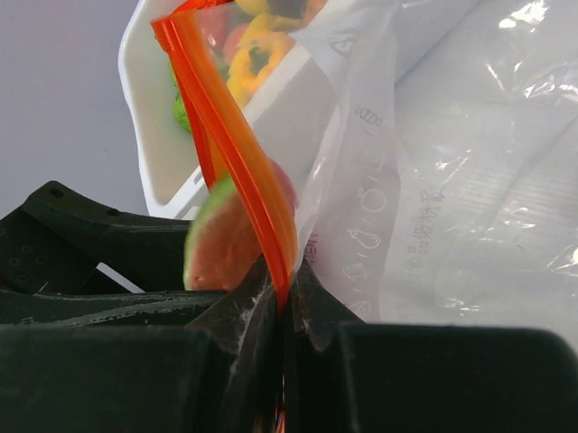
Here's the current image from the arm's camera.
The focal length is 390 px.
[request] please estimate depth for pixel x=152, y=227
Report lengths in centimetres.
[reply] I'd say 20.5 cm.
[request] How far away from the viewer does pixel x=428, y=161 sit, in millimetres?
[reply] 356 mm from the camera.
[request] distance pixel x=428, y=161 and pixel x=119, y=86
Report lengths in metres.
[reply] My estimate is 0.474 m.
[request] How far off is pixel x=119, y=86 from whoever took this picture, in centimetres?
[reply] The depth is 58.9 cm.
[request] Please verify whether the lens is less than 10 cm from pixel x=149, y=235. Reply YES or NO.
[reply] NO
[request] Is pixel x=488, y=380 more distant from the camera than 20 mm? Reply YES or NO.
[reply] YES
